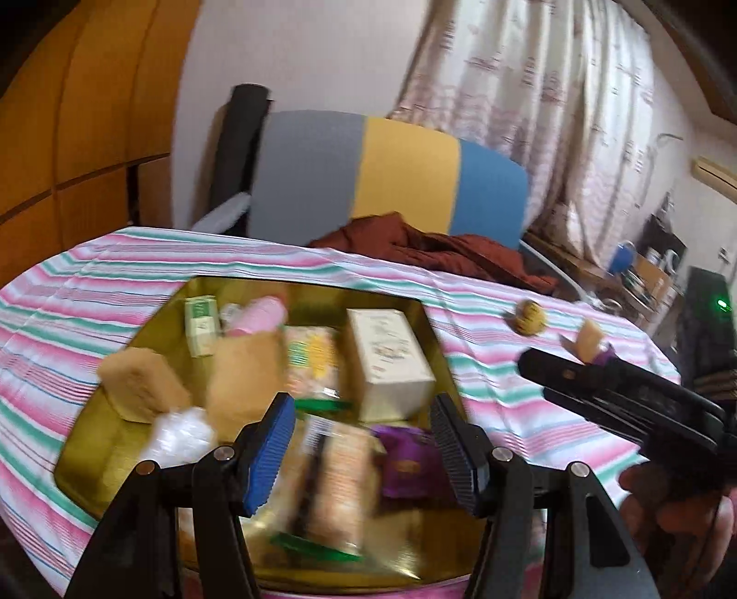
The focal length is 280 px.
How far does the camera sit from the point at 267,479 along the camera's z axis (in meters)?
0.079

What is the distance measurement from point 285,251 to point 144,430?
37.2 cm

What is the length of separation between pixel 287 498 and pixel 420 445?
9.5 cm

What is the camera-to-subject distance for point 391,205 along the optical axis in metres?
0.954

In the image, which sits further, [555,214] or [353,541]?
[555,214]

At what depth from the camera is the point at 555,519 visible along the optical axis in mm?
50

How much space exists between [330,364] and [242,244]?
35.6 cm

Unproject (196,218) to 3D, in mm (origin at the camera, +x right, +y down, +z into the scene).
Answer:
(-811, -509, 1154)

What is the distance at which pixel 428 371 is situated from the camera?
0.710 feet

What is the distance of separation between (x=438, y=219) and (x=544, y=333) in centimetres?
70.4

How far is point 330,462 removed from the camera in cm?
16.5

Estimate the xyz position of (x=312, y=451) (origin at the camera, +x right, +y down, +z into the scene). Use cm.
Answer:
(-3.2, 8.4, 16.9)

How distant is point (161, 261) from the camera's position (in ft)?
1.290

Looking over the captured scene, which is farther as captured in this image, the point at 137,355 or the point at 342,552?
the point at 137,355

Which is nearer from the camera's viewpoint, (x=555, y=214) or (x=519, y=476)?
(x=519, y=476)

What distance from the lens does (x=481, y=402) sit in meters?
0.261

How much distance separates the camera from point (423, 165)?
0.910m

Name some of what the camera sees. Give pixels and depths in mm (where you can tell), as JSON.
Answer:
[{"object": "cream box", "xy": [389, 364], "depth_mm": 217}, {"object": "tan sponge block", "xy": [141, 385], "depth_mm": 150}, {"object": "striped cloth", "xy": [92, 286]}, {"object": "gold tray", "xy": [111, 429]}, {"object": "purple packet", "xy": [408, 461], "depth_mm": 167}, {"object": "yellow heart-shaped sponge", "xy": [530, 317], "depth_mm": 381}]
